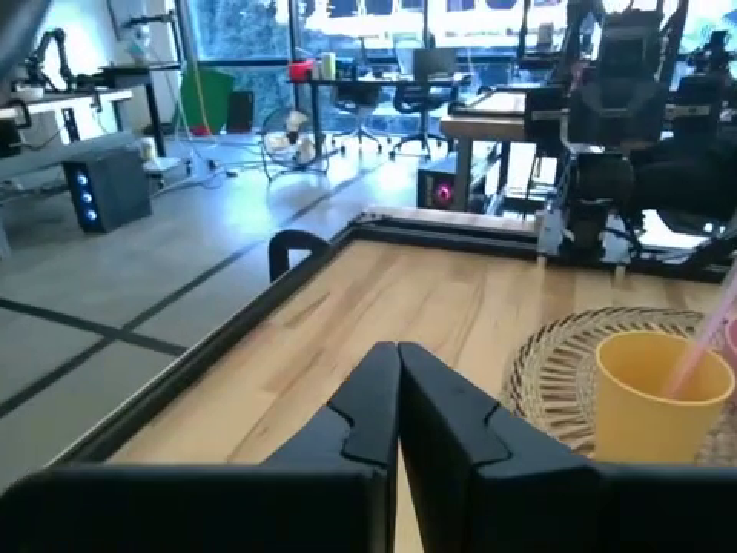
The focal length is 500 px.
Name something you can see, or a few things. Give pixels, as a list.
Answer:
- cup (656, 398)

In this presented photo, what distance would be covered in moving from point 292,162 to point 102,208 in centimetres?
199.7

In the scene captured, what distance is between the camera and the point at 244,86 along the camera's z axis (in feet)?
17.799

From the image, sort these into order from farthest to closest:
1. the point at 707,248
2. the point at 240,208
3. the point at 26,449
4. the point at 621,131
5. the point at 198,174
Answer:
the point at 198,174, the point at 240,208, the point at 26,449, the point at 707,248, the point at 621,131

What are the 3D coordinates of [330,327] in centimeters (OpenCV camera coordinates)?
(-4.8, 6.4, 62.2)

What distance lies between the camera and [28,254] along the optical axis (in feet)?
10.639

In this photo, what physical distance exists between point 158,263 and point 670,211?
2.768 meters

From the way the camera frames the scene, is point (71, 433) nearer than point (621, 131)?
No

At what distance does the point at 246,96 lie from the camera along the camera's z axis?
5.423m

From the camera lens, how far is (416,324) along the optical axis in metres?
0.625

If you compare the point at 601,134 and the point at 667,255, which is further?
the point at 667,255

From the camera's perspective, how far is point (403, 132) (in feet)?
16.794

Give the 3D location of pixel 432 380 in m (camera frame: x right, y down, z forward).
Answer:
(0.011, 0.018, 0.085)

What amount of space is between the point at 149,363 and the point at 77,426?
39.9 cm

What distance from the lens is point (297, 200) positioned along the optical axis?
4.134m

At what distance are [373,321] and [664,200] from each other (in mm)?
2002

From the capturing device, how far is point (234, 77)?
542.2cm

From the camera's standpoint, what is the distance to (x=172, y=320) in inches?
95.67
